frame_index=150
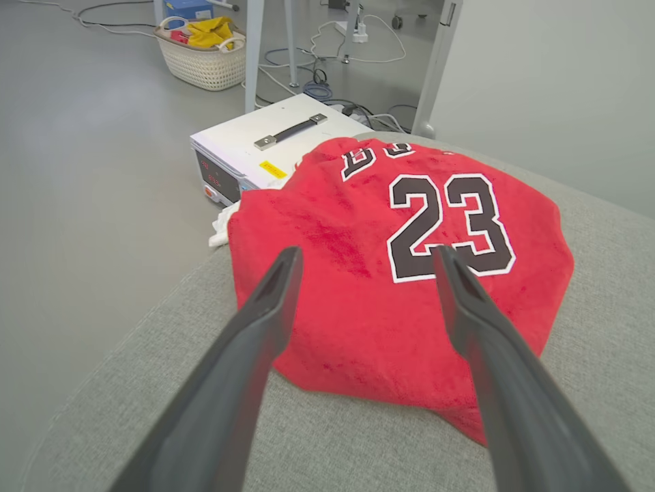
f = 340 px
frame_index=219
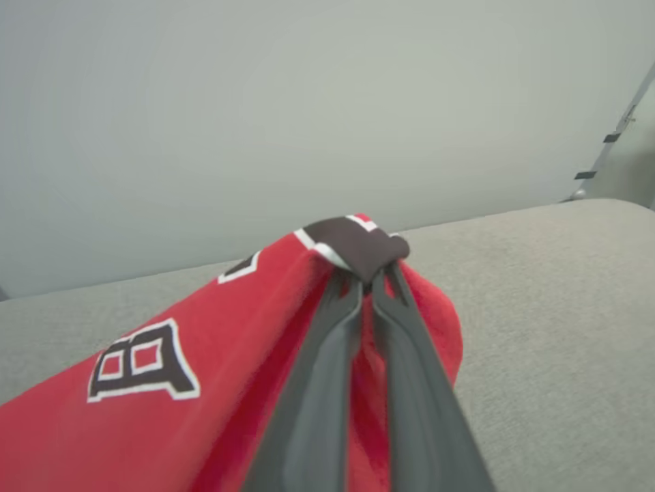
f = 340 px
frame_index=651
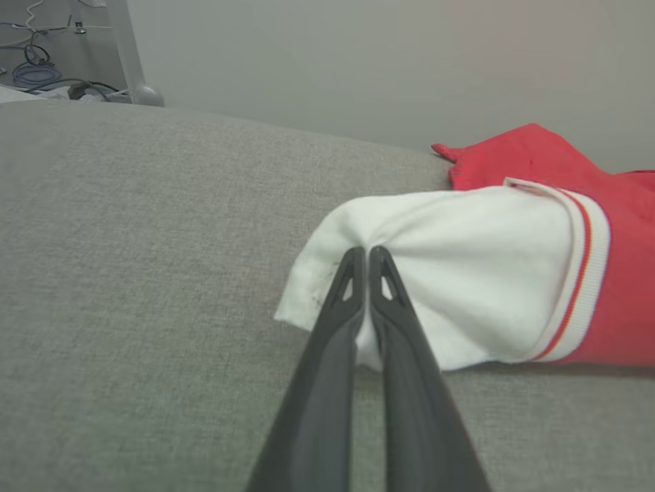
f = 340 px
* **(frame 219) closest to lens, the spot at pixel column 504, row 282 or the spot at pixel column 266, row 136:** spot at pixel column 504, row 282
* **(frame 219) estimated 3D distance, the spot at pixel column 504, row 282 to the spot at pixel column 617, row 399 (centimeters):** 13.7
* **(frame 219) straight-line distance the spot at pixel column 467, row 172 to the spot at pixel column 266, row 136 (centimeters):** 35.7
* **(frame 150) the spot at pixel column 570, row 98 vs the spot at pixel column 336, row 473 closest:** spot at pixel column 336, row 473
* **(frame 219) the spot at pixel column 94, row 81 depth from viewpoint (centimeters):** 38.9
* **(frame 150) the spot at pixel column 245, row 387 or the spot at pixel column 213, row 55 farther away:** spot at pixel column 213, row 55
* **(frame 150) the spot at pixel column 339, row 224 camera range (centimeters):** 21.4
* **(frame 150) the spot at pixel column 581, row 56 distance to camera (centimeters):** 43.8
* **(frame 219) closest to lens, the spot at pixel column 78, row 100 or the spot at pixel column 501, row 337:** spot at pixel column 501, row 337
